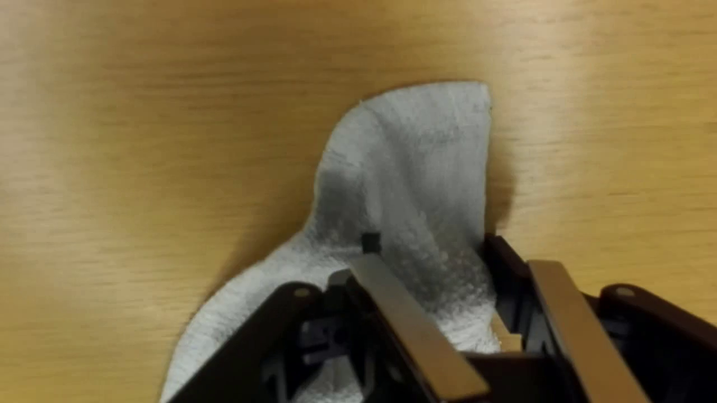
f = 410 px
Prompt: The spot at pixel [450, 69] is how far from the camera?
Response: Depth: 14.7 centimeters.

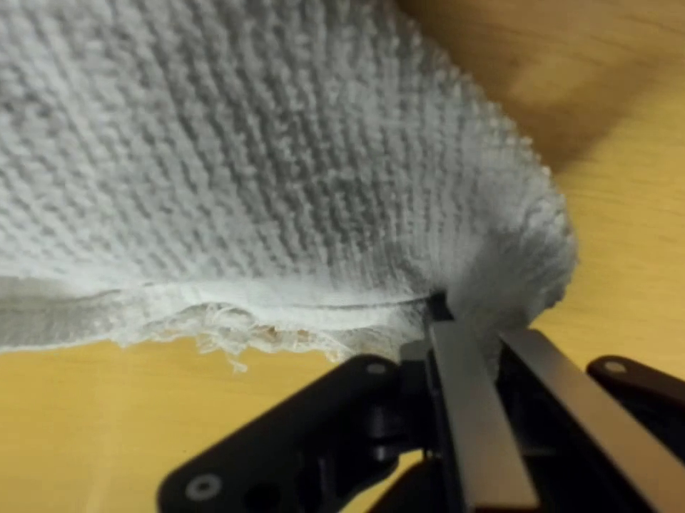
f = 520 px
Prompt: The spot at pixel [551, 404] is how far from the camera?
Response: Depth: 10.2 centimeters.

